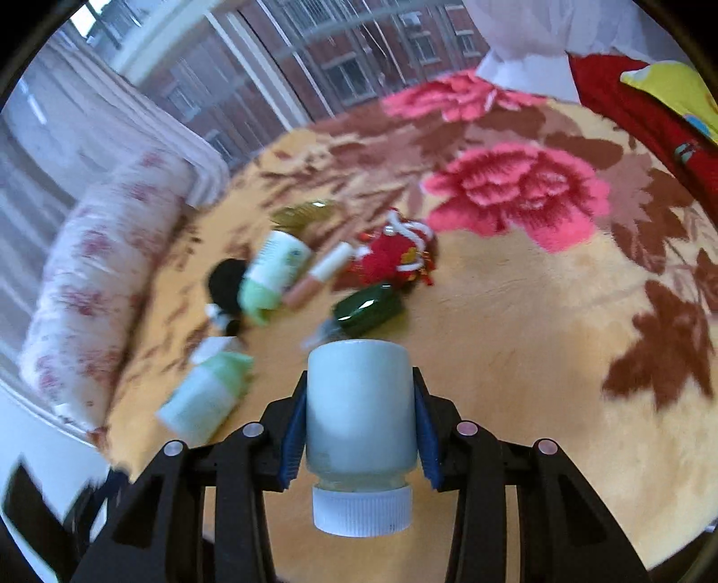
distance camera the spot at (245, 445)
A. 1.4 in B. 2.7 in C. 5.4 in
B.
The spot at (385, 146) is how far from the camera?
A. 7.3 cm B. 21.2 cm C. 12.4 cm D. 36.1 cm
D.
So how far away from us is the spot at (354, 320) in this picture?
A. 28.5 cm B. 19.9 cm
B.
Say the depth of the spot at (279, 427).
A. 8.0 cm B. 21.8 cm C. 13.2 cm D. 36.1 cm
A.
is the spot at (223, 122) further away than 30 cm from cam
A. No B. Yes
B.
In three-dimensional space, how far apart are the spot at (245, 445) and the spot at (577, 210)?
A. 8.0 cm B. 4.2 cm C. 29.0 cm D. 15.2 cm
C.
